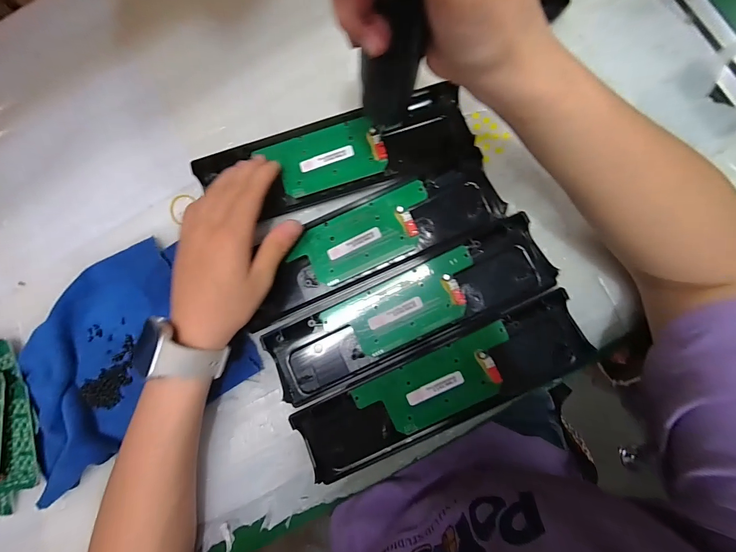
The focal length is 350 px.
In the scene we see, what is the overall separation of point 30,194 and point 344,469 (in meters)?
0.402

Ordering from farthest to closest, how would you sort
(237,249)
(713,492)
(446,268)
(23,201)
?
(23,201), (446,268), (237,249), (713,492)

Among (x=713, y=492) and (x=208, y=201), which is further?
(x=208, y=201)

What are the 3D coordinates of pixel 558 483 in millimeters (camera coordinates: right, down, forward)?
(140, 152, 259)

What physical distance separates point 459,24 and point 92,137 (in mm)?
381

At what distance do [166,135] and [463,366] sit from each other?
356 millimetres

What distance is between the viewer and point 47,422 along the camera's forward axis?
31.7cm

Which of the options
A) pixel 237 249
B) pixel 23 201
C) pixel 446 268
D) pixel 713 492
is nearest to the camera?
pixel 713 492

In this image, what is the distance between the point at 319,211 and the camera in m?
0.324

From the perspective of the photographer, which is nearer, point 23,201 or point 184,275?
point 184,275

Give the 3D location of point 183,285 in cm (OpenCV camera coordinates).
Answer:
(-14.2, 0.7, 27.1)

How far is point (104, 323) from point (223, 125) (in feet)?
0.721

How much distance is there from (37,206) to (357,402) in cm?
36.9

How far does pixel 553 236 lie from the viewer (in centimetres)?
30.9

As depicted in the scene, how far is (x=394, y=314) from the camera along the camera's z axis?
0.996 feet

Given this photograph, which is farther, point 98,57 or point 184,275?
point 98,57

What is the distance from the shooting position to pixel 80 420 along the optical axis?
1.036 ft

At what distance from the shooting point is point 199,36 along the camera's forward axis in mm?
360

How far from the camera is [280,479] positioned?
30.7 centimetres

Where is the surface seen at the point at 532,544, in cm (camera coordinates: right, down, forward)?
(10.0, 16.4, 21.5)

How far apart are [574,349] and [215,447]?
0.319 m

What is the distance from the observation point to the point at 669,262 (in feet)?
0.727

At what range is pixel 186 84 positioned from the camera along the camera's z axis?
35.5 cm
